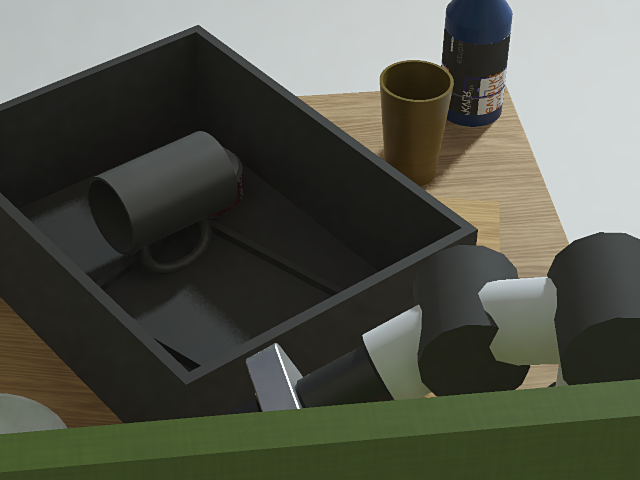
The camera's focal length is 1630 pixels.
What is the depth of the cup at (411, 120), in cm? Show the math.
Real span ~ 6.1 cm
Endpoints: (382, 115), (444, 127)
Span in the image = sqrt((444 - 382)**2 + (127 - 115)**2) = 63 px
Depth = focal length * real span / span in the image = 1630 * 6.1 / 63 = 157.8 cm
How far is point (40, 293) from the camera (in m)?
1.386
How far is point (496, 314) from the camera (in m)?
1.093
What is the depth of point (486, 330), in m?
1.091
